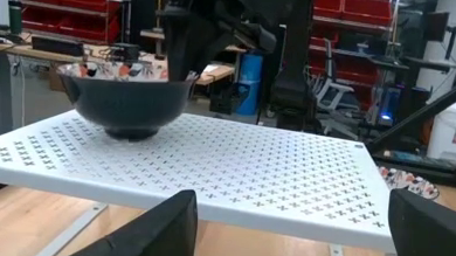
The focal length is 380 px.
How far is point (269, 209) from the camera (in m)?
0.244
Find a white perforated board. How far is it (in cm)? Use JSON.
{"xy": [284, 181], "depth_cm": 29.2}
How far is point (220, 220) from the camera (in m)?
0.241
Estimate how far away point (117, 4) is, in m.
3.485
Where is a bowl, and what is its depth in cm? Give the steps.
Location: (131, 106)
Opposite edges: (69, 97), (182, 112)
Size in the image = √((182 − 69)² + (112 − 97)²) = 114 px
Real size ≈ 9.0 cm
Distance = focal length × real size ÷ size in the image = 380 × 9.0 ÷ 114 = 30.0 cm
